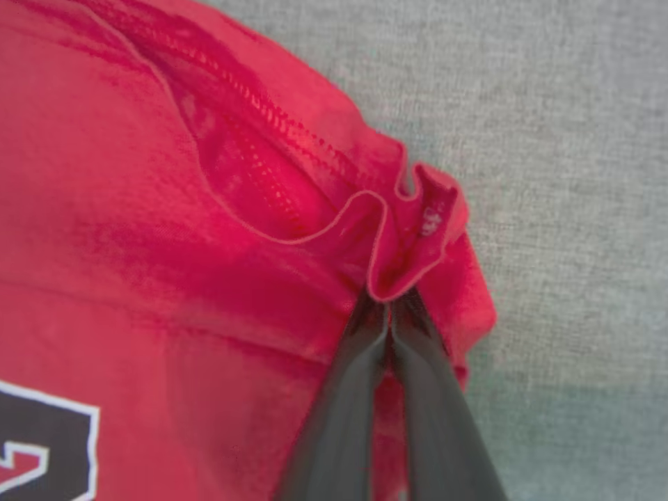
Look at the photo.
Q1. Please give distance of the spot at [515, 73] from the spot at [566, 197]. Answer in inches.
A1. 1.2

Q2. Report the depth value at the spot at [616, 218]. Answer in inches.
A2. 2.9

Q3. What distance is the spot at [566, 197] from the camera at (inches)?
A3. 2.9

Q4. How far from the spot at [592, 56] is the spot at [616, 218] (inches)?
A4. 1.5

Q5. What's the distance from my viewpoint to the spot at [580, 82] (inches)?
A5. 2.7

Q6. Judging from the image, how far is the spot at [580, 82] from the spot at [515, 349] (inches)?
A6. 2.6

